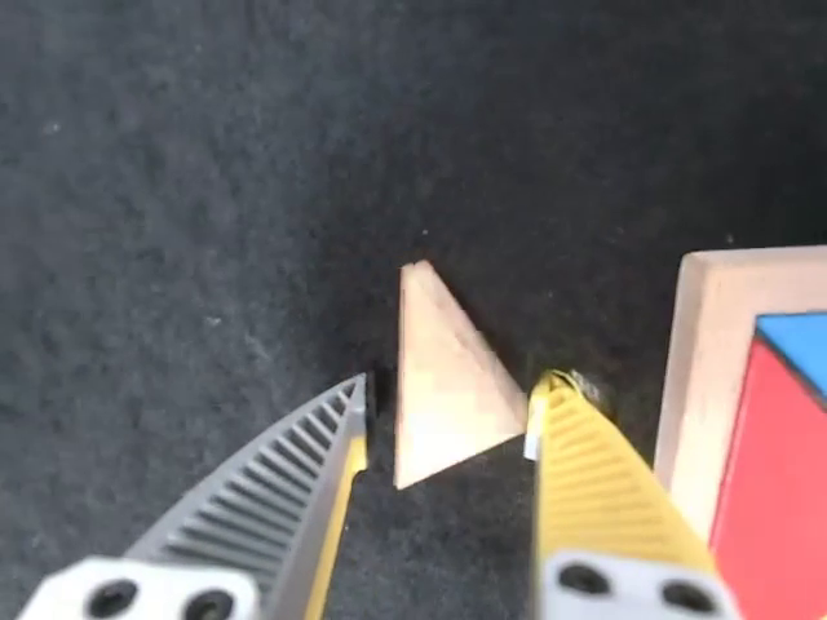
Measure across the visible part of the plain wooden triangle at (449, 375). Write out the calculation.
Physical size ≈ 2.2 cm
Edge pixels: (398, 374), (512, 377)
Apparent size = √((512 − 398)² + (377 − 374)²) = 114 px
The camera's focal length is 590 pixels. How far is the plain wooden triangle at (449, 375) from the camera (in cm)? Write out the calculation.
Depth = focal length × physical size ÷ apparent size = 590 × 2.2 ÷ 114 = 11.4 cm
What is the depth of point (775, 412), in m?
0.109
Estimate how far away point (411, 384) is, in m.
0.111
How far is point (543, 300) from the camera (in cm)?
10.4
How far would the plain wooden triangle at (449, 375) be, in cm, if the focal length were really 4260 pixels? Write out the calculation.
Depth = focal length × physical size ÷ apparent size = 4260 × 2.2 ÷ 114 = 82.2 cm
